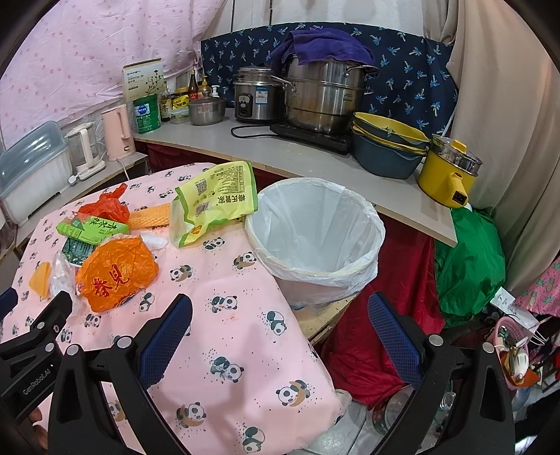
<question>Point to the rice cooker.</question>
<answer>(257, 95)</answer>
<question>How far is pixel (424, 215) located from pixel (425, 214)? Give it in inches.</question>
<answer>0.5</answer>
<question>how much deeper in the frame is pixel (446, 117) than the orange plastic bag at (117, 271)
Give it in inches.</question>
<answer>11.4</answer>
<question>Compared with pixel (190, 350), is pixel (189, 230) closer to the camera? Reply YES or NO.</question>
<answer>NO</answer>
